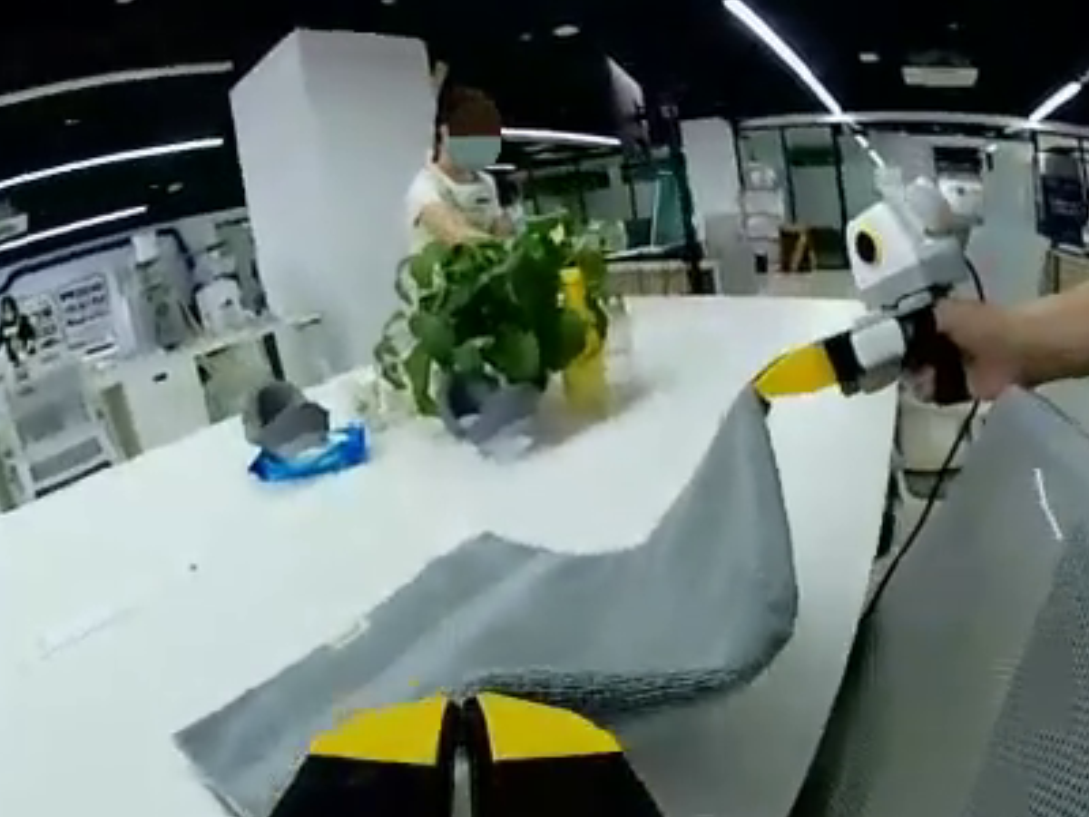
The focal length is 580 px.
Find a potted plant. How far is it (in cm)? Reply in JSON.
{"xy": [485, 328], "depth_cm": 80.3}
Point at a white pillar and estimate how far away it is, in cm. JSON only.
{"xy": [333, 113], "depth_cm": 316.3}
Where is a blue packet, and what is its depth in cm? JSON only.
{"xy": [347, 445], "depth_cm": 80.0}
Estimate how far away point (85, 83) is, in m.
2.662
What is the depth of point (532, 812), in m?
0.066
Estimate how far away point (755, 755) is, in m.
0.264
